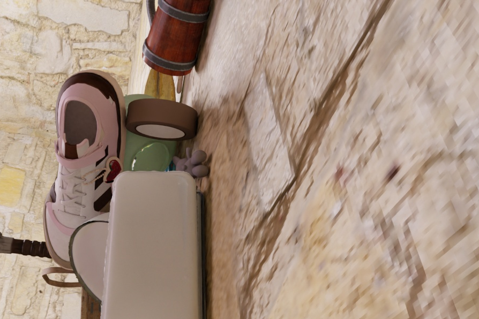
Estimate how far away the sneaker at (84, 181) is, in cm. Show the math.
Opposite edges: (93, 70), (69, 268)
Real size across the view ≈ 26.8 cm
Apparent size = √((93 − 69)² + (268 − 70)²) = 199 px
Focal length ≈ 490 px
Depth = focal length × real size / apparent size = 490 × 26.8 / 199 = 66.0 cm
